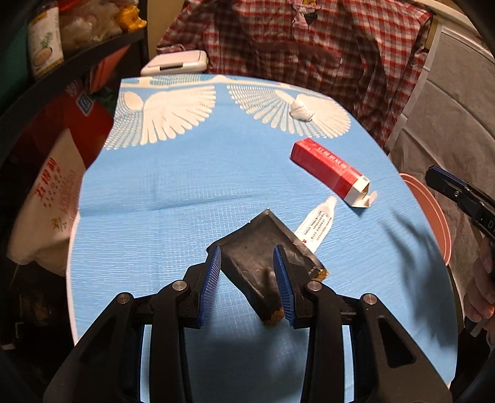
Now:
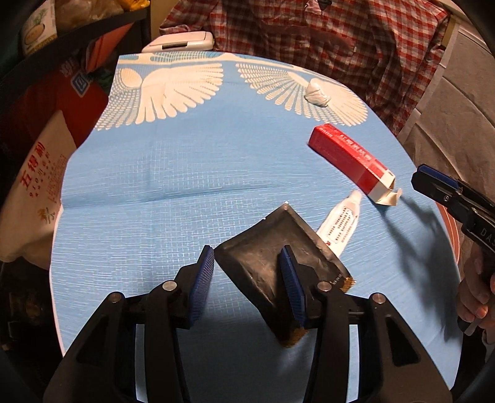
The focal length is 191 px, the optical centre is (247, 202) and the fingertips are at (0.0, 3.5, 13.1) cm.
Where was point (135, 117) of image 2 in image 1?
[140, 138]
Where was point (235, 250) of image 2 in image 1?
[225, 247]
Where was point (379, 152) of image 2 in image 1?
[359, 160]
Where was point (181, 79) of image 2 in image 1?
[178, 103]
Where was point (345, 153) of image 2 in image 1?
[322, 164]
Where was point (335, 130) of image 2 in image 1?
[313, 144]
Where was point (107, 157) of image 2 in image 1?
[118, 174]
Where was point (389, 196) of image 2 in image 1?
[364, 199]
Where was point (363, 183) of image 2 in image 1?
[340, 189]
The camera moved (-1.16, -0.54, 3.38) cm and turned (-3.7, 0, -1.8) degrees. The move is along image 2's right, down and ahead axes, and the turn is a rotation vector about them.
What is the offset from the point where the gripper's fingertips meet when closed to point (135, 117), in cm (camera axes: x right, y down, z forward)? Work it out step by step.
Same point in image 1: (140, 138)
Lens distortion: too large to triangulate
Estimated depth ≈ 18.4 cm
Right of the camera ≈ -13.4 cm
Down from the camera ≈ -10.1 cm
From the fingertips = (right, down, depth) − fingertips = (-13.4, -10.1, 18.4) − (0.0, 3.5, 13.1) = (-13.4, -13.6, 5.3) cm
If I closed now, would that point be between the fingertips? no
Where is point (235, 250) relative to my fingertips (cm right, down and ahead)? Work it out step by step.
Same point in image 1: (225, 247)
Lens distortion: small
With the camera's turn undone = (225, 247) rotated by (3.7, 0, 1.8) degrees = (224, 233)
Parallax in y = 233 − 250 = -17 px
Pixels from centre = 233 − 202 = 31 px
Depth = (focal length × move down − pixels from centre × move ahead) ÷ parallax = (191 × (-0.54) − 31 × 3.38) ÷ (-17) = (-103.14 − 104.78) ÷ (-17) = -207.92 ÷ (-17) = 12.2 cm
Right of the camera = (x − centre x) × depth ÷ focal length = (235 − 247) × 12.2 ÷ 191 = -0.8 cm
Down from the camera = (y − centre y) × depth ÷ focal length = (250 − 202) × 12.2 ÷ 191 = 3.1 cm
From the fingertips = (right, down, depth) − fingertips = (-0.8, 3.1, 12.2) − (0.0, 3.5, 13.1) = (-0.8, -0.4, -0.9) cm
If I closed now, would that point be between the fingertips? yes
